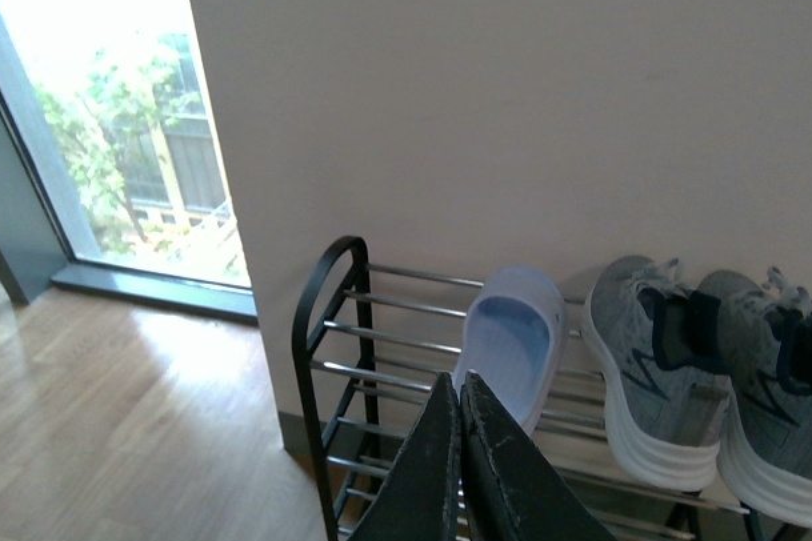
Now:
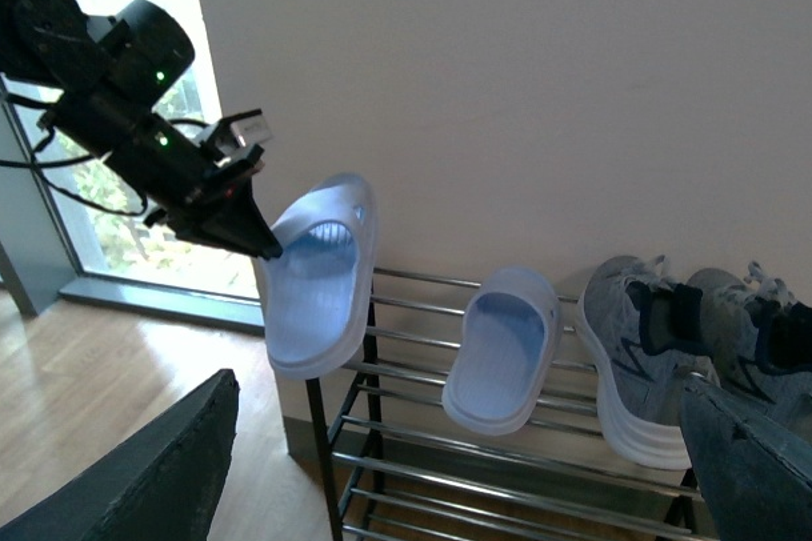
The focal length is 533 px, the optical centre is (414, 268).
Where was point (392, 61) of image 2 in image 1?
[391, 48]
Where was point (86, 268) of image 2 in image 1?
[78, 255]
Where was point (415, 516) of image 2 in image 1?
hidden
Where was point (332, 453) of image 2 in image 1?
[327, 457]
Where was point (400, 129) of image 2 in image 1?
[399, 120]
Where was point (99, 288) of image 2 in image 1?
[91, 276]
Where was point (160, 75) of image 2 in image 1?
moved
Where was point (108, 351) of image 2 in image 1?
[101, 340]
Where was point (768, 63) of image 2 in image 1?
[796, 53]
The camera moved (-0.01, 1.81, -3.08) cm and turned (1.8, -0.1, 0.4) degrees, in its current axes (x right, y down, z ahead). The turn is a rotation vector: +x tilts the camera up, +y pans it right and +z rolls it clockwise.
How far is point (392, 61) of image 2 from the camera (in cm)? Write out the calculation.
Match in image 1: (391, 48)
Lens distortion: small
With the camera's turn undone = (391, 48) rotated by (-1.8, 0.1, -0.4) degrees = (391, 68)
Parallax in y = 68 - 61 = 7 px, too small to triangulate
Depth by eye ≈ 58.7 cm
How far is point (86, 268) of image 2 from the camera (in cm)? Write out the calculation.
Match in image 1: (78, 255)
Lens distortion: small
With the camera's turn undone = (78, 255) rotated by (-1.8, 0.1, -0.4) degrees = (79, 274)
Parallax in x = 79 - 86 = -7 px, too small to triangulate
Depth by eye ≈ 161.6 cm
